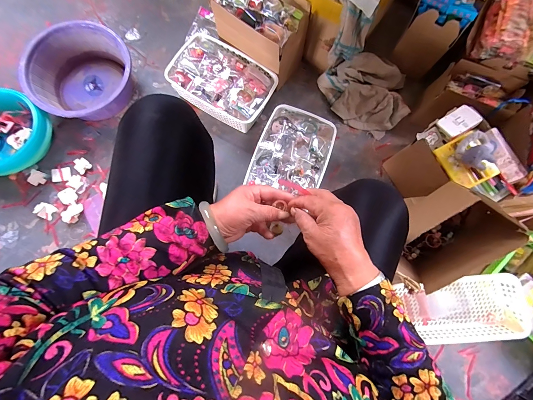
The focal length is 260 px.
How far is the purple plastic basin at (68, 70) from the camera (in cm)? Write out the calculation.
Endpoints: (17, 70), (132, 70)
Actual size ≈ 33.1 cm
Size in pixels = 132 − 17 = 115 px
Distance = focal length × actual size / size in pixels = 260 × 33.1 / 115 = 74.8 cm
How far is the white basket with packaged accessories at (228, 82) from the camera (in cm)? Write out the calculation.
Endpoints: (175, 54), (263, 110)
Actual size ≈ 31.7 cm
Size in pixels = √((263 − 175)² + (110 − 54)²) = 104 px
Distance = focal length × actual size / size in pixels = 260 × 31.7 / 104 = 79.2 cm
